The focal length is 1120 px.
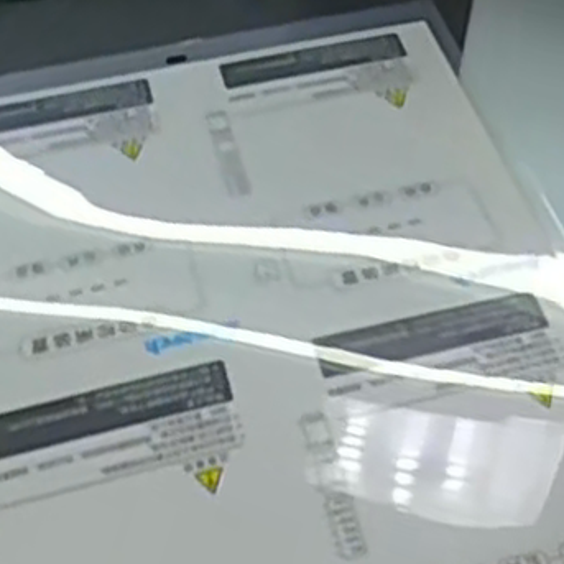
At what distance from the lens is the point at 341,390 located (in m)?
0.454

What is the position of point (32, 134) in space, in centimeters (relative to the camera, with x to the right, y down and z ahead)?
(-12.6, -7.5, 56.0)

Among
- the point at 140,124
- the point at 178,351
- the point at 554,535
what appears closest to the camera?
the point at 554,535

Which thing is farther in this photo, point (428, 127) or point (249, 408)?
point (428, 127)

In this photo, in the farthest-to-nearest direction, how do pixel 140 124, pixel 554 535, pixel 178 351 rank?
pixel 140 124 > pixel 178 351 > pixel 554 535

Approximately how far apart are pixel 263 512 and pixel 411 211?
163mm

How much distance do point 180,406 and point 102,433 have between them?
32mm

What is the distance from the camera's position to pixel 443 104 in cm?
57.5

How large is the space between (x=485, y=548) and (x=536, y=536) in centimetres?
1.9

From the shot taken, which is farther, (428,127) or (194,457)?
(428,127)

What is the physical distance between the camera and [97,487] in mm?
436

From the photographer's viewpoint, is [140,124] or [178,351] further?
[140,124]

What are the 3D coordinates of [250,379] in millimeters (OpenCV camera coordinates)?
(-13, 40, 461)

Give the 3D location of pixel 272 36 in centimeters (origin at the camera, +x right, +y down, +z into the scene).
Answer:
(-0.5, -13.2, 59.8)

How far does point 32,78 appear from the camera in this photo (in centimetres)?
59.4

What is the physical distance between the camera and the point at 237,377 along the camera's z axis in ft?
1.512

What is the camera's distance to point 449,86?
0.579 metres

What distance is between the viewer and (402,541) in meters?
0.417

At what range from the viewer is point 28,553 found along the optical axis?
424mm

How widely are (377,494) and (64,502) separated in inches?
4.70

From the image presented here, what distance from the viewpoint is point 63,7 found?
660mm

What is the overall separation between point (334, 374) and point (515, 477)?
0.081 metres

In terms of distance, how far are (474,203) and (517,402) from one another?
0.374 feet
